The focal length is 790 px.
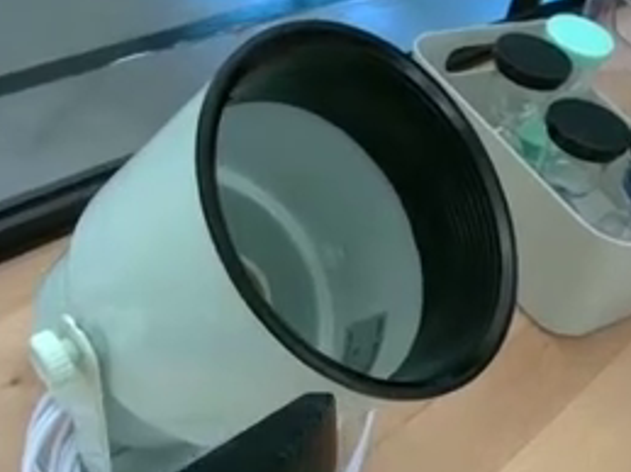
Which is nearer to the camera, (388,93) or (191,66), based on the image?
(388,93)

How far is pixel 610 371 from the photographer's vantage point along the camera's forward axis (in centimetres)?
41.1

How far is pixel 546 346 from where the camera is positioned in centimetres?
41.7

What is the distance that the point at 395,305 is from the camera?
10.93 inches

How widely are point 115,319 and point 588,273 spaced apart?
0.800ft

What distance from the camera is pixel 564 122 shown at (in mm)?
392

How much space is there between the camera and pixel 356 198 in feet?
0.94

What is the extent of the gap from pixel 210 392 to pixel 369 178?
97 mm

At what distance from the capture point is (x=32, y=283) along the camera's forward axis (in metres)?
0.40

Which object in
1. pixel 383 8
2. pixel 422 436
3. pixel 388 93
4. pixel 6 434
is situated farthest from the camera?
pixel 383 8

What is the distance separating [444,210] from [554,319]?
186 millimetres

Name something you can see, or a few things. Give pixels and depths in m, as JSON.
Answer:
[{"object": "pale round dish", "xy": [300, 263], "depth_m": 0.309}]

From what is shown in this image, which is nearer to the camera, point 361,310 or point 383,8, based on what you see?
point 361,310

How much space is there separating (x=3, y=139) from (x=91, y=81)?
282mm

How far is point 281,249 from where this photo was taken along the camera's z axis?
309mm

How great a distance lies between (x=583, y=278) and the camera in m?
0.39

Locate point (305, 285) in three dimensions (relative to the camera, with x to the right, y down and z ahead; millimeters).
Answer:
(-3, 20, 308)

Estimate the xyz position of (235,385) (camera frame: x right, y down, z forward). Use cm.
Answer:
(-2.1, 4.0, 21.3)
